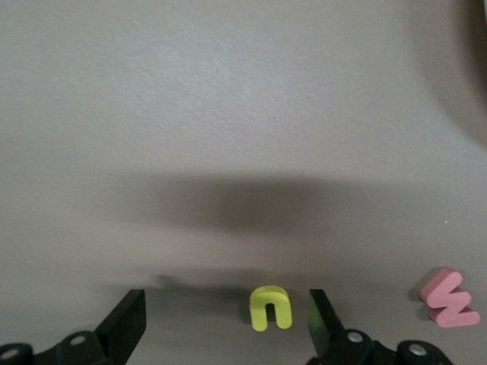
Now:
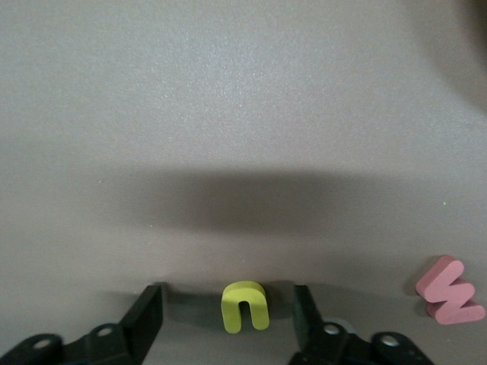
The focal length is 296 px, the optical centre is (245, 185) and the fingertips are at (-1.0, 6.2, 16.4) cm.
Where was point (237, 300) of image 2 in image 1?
[264, 302]
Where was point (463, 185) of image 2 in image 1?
[462, 207]
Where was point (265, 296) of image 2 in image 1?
[289, 299]
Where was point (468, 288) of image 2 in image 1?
[465, 296]
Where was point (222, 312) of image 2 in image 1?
[250, 312]
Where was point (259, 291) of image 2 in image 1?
[284, 295]
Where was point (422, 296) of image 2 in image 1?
[425, 303]
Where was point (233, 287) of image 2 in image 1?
[261, 291]
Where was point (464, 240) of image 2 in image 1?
[462, 254]
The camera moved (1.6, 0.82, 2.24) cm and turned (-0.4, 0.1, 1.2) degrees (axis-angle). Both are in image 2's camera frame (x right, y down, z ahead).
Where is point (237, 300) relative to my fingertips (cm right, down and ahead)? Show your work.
In image 1: (264, 302)
Lens distortion: small
With the camera's turn undone = (264, 302) rotated by (0.4, -0.1, -1.2) degrees = (266, 299)
Shift in x = 266 - 237 = 29 px
Pixels from centre = 266 - 245 = 21 px
Depth = (focal length * move right - pixels from centre * move ahead) / shift = (296 * 1.6 - 21 * 2.24) / 29 = (473.6 - 47.04) / 29 = 426.56 / 29 = 14.7 cm
Right of the camera = (x - centre x) * depth / focal length = (237 - 245) * 14.7 / 296 = -0.4 cm
Down from the camera = (y - centre y) * depth / focal length = (300 - 185) * 14.7 / 296 = 5.7 cm
Offset = (right, down, depth) - fingertips = (-0.4, 5.7, 14.7) - (-1.0, 6.2, 16.4) = (0.6, -0.5, -1.7) cm
Between the fingers? yes
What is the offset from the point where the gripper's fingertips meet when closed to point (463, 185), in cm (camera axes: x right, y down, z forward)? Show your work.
In image 1: (462, 207)
Lens distortion: small
With the camera's turn undone = (462, 207) rotated by (0.4, -0.1, -1.2) degrees = (462, 200)
Shift in y = 200 - 185 = 15 px
Pixels from centre = 200 - 185 = 15 px
Depth = (focal length * move down - pixels from centre * move ahead) / shift = (296 * 0.82 - 15 * 2.24) / 15 = (242.72 - 33.6) / 15 = 209.12 / 15 = 13.9 cm
Right of the camera = (x - centre x) * depth / focal length = (463 - 245) * 13.9 / 296 = 10.2 cm
Down from the camera = (y - centre y) * depth / focal length = (185 - 185) * 13.9 / 296 = 0.0 cm
Offset = (right, down, depth) - fingertips = (10.2, 0.0, 13.9) - (-1.0, 6.2, 16.4) = (11.2, -6.2, -2.5) cm
Between the fingers? no
